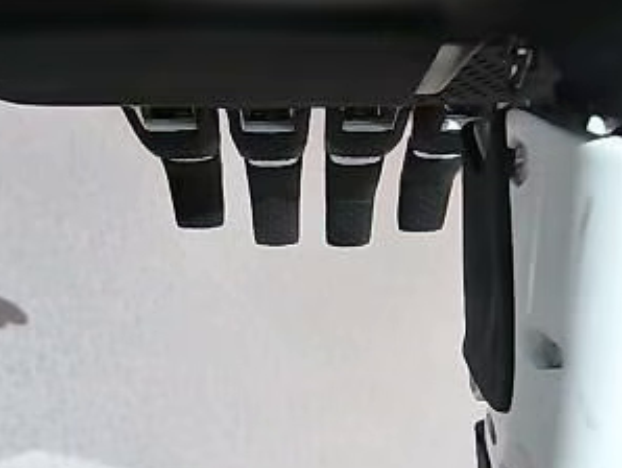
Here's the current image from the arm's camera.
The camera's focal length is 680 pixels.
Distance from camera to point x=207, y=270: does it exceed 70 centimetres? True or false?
true

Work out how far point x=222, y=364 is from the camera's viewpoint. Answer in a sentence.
The camera is 82.4 centimetres from point x=222, y=364.

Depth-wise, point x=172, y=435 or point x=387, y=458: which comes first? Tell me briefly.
Point x=172, y=435, I think.

